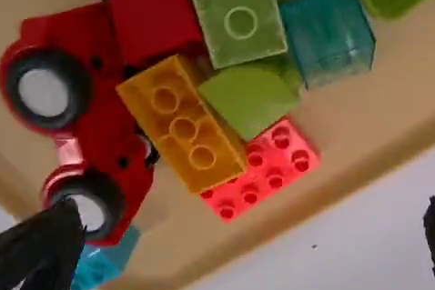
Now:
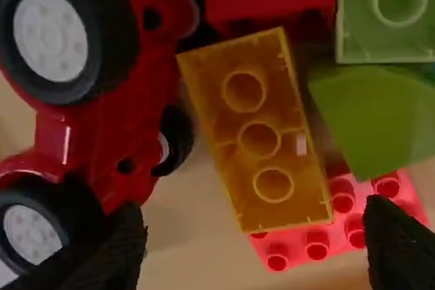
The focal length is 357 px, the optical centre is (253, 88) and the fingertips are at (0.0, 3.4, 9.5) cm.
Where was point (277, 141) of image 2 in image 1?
[195, 128]
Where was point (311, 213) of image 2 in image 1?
[232, 170]
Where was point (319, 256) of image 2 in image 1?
[252, 201]
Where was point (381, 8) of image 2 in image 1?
[233, 29]
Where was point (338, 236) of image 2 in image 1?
[261, 184]
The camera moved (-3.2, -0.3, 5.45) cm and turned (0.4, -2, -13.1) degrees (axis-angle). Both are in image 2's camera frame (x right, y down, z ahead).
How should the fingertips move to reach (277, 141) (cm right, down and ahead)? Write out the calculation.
Same point in image 1: (195, 128)
Lens distortion: small
Without the rotation = (195, 128) rotated by (-0.4, 2, 13.1) degrees = (200, 118)
Disparity in x = 200 - 277 = -77 px
Pixels from centre = 200 - 253 = -53 px
Depth = (focal length · move right - pixels from centre · move ahead) / disparity = (357 · (-3.2) - (-53) · 5.45) / (-77) = (-1142.4 - (-288.85)) / (-77) = -853.55 / (-77) = 11.1 cm
Right of the camera = (x - centre x) · depth / focal length = (277 - 253) · 11.1 / 357 = 0.7 cm
Down from the camera = (y - centre y) · depth / focal length = (141 - 88) · 11.1 / 357 = 1.6 cm
From the fingertips = (right, down, depth) - fingertips = (0.7, 1.6, 11.1) - (0.0, 3.4, 9.5) = (0.7, -1.8, 1.6) cm
Is that point where the fingertips would close? no
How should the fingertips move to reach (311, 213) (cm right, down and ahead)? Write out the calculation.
Same point in image 1: (232, 170)
Lens distortion: small
Without the rotation = (232, 170) rotated by (-0.4, 2, 13.1) degrees = (226, 167)
Disparity in x = 226 - 311 = -85 px
Pixels from centre = 226 - 253 = -27 px
Depth = (focal length · move right - pixels from centre · move ahead) / disparity = (357 · (-3.2) - (-27) · 5.45) / (-85) = (-1142.4 - (-147.15)) / (-85) = -995.25 / (-85) = 11.7 cm
Right of the camera = (x - centre x) · depth / focal length = (311 - 253) · 11.7 / 357 = 1.9 cm
Down from the camera = (y - centre y) · depth / focal length = (213 - 88) · 11.7 / 357 = 4.1 cm
From the fingertips = (right, down, depth) - fingertips = (1.9, 4.1, 11.7) - (0.0, 3.4, 9.5) = (1.9, 0.7, 2.2) cm
Is that point where the fingertips would close? no
